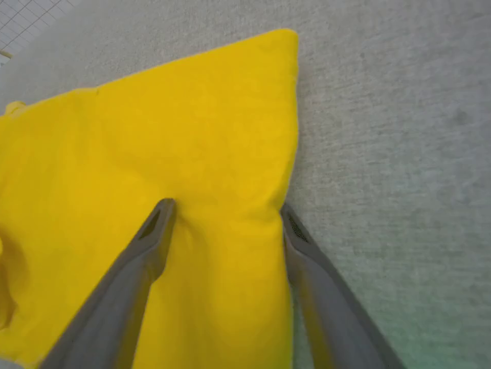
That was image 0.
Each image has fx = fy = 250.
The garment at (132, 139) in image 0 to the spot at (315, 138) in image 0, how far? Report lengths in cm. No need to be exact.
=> Looks like 9 centimetres.
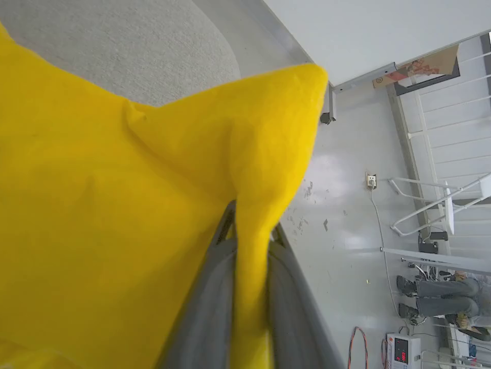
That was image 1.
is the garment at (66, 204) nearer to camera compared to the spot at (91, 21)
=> Yes
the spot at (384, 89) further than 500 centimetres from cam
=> No
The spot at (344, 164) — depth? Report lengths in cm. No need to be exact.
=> Roughly 146 centimetres from the viewpoint.
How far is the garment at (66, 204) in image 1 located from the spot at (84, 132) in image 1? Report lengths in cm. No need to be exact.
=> roughly 4 centimetres
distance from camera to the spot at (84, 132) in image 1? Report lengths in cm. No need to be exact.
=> Roughly 13 centimetres.
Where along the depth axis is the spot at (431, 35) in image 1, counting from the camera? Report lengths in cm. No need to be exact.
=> 96 centimetres or so.
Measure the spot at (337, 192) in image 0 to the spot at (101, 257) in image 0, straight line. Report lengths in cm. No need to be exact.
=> Close to 11 centimetres.
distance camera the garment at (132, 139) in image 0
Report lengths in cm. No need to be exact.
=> Maybe 13 centimetres.
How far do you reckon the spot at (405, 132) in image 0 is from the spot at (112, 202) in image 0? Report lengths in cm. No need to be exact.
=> It's about 13 centimetres.
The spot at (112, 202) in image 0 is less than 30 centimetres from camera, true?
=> Yes
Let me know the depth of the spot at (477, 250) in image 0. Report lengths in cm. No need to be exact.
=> Close to 8 centimetres.
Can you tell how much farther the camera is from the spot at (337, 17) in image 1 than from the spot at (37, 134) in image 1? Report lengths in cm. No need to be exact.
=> My estimate is 83 centimetres.
